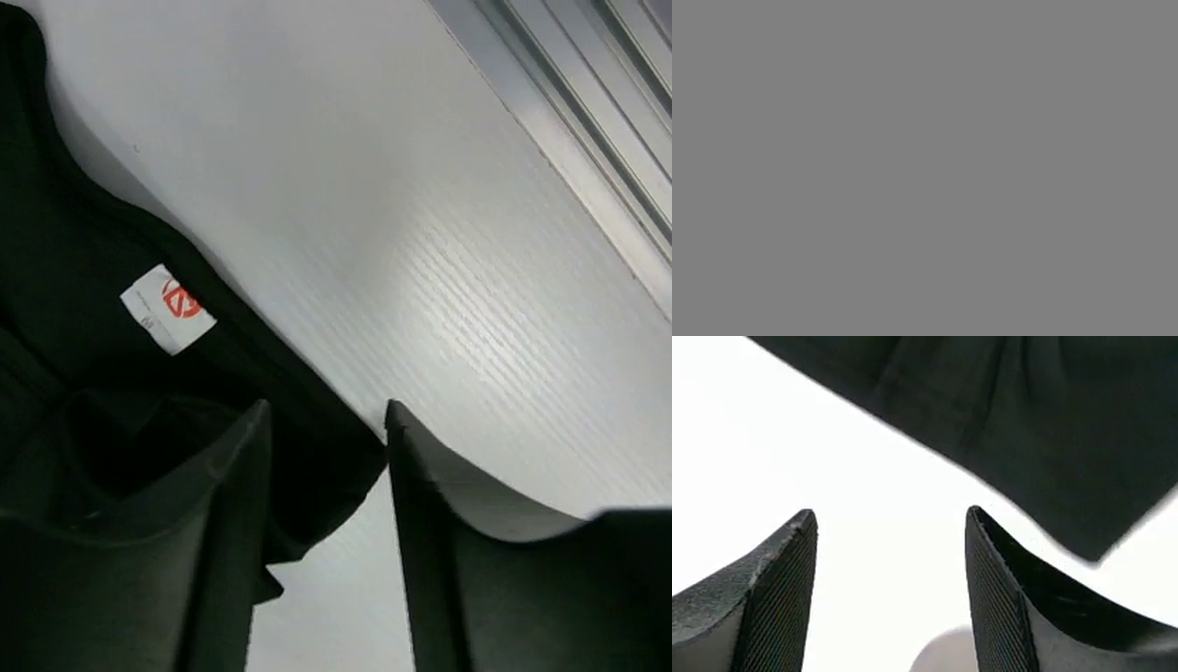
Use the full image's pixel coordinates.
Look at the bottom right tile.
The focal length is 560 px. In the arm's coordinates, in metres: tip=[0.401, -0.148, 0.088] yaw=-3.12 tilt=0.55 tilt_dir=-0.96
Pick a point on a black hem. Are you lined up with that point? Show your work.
Black hem: pixel (919, 429)
Spot straight below the gripper: (951, 418)
Gap right in the image ≈ -0.012 m
Gap up in the image ≈ -0.007 m
Image right, in the arm's axes = (cos(yaw), sin(yaw)) = (cos(-3.12), sin(-3.12)) = (-1.000, -0.022)
Image up, in the arm's axes = (-sin(yaw), cos(yaw)) = (0.022, -1.000)
Move = gap right × image right + gap up × image up = -0.012 × (-1.000, -0.022) + (-0.007) × (0.022, -1.000) = (0.012, 0.007) m
Goal = tip + move = (0.401, -0.148) + (0.012, 0.007) = (0.413, -0.141) m
Length of the move = √(0.012² + 0.007²) = 0.014 m
Lined up (within 0.02 m)? 0.014 < 0.02, so yes
